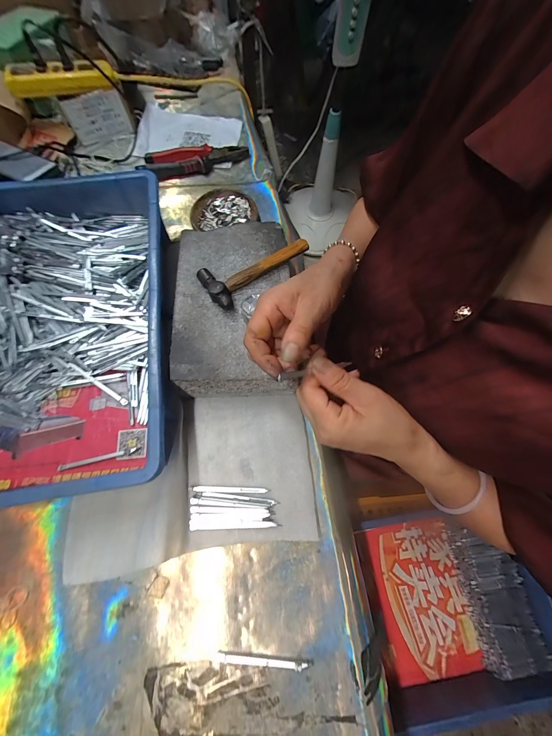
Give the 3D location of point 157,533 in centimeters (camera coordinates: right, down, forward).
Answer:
(-12.5, 17.4, 28.4)

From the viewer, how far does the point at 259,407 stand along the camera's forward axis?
1.168ft

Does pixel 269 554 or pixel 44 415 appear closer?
pixel 269 554

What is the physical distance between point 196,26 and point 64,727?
123.9cm

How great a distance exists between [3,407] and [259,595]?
0.382 m

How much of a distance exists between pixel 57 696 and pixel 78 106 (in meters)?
0.830

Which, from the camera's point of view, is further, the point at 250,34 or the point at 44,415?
the point at 250,34

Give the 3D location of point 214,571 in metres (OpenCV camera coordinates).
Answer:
(-0.068, 0.224, 0.297)

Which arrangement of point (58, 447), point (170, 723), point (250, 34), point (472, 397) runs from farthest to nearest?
point (250, 34), point (58, 447), point (170, 723), point (472, 397)

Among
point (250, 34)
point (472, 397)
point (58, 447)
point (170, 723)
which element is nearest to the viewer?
point (472, 397)

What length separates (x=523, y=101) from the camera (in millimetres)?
169

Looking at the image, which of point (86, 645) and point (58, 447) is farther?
point (58, 447)

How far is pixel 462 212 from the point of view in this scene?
208mm

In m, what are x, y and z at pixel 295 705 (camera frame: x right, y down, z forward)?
(0.019, 0.326, 0.259)

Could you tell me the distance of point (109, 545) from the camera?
0.921ft

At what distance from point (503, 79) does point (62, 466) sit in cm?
52.3

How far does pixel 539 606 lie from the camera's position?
1.597ft

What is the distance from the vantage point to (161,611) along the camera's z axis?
0.282 m

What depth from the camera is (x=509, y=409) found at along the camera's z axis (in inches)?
7.43

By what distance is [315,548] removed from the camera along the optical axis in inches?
12.06

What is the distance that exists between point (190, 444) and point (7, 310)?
11.61 inches

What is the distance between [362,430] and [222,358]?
181mm

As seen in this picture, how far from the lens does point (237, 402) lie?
14.21 inches
